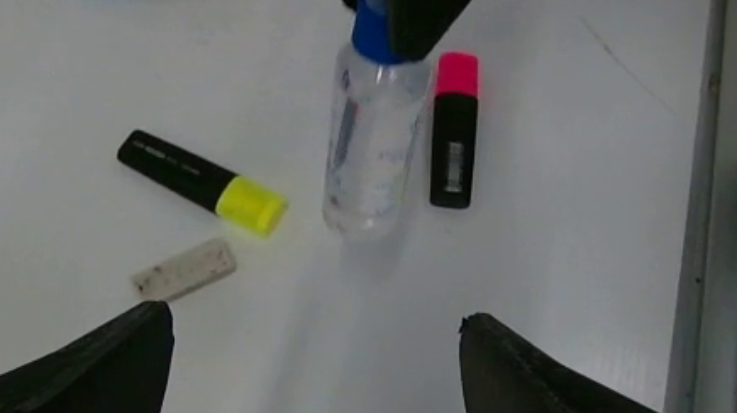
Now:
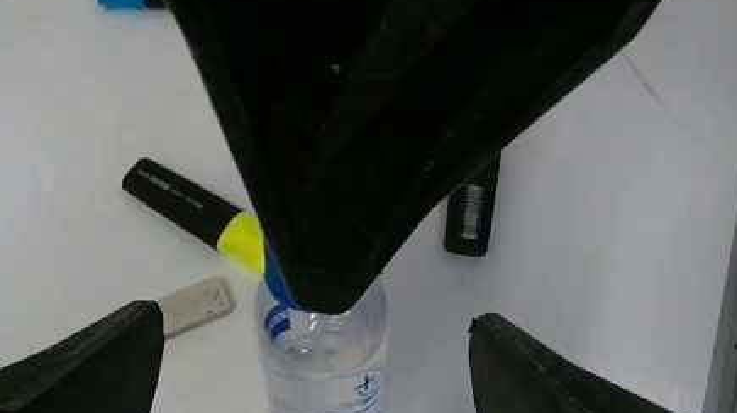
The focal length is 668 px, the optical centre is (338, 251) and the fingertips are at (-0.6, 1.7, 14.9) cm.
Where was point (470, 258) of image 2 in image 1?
[454, 210]
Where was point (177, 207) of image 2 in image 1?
[173, 175]
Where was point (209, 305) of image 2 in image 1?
[212, 264]
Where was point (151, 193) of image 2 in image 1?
[147, 163]
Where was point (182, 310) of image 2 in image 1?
[187, 270]
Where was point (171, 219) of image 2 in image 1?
[169, 186]
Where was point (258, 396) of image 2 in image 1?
[263, 350]
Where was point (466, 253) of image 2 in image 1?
[451, 205]
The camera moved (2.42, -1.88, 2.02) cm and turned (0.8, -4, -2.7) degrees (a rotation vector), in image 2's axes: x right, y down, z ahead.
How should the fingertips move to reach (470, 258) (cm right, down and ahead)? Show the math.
Match in image 1: (454, 210)
Lens distortion: small
Corrected for the turn = (454, 210) rotated by (-0.8, 4, 2.7) degrees = (504, 226)
Shift in x = 504 - 470 = 34 px
Pixels from centre = 504 - 338 = 166 px
Depth = (focal length * move right - pixels from centre * move ahead) / shift = (668 * 2.42 - 166 * 2.02) / 34 = (1616.56 - 335.32) / 34 = 1281.24 / 34 = 37.7 cm
Right of the camera = (x - centre x) * depth / focal length = (470 - 338) * 37.7 / 668 = 7.4 cm
Down from the camera = (y - centre y) * depth / focal length = (258 - 251) * 37.7 / 668 = 0.4 cm
Offset = (right, down, depth) - fingertips = (7.4, 0.4, 37.7) - (-0.6, 1.7, 14.9) = (8.0, -1.3, 22.8) cm
If I closed now, would that point be between the fingertips? no
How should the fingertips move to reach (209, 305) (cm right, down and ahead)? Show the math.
Match in image 1: (212, 264)
Lens distortion: small
Corrected for the turn = (212, 264) rotated by (-0.8, 4, 2.7) degrees = (259, 268)
Shift in x = 259 - 209 = 50 px
Pixels from centre = 259 - 338 = -79 px
Depth = (focal length * move right - pixels from centre * move ahead) / shift = (668 * 2.42 - (-79) * 2.02) / 50 = (1616.56 - (-159.58)) / 50 = 1776.14 / 50 = 35.5 cm
Right of the camera = (x - centre x) * depth / focal length = (209 - 338) * 35.5 / 668 = -6.9 cm
Down from the camera = (y - centre y) * depth / focal length = (305 - 251) * 35.5 / 668 = 2.9 cm
Offset = (right, down, depth) - fingertips = (-6.9, 2.9, 35.5) - (-0.6, 1.7, 14.9) = (-6.3, 1.2, 20.6) cm
If I closed now, would that point be between the fingertips? no
